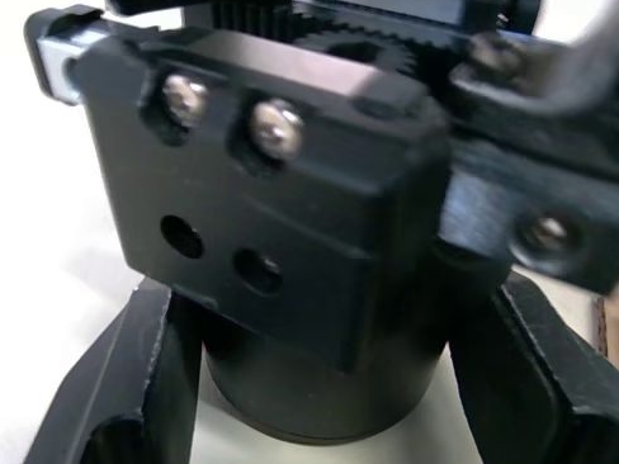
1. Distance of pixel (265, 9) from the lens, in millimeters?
roughly 74 millimeters
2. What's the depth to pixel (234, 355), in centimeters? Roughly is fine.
roughly 7 centimeters
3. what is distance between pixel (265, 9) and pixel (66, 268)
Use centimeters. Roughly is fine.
roughly 7 centimeters
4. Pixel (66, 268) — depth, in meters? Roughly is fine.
roughly 0.11 meters
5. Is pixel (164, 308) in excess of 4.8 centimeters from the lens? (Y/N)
Y
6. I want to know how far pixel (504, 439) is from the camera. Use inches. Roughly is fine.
roughly 3 inches
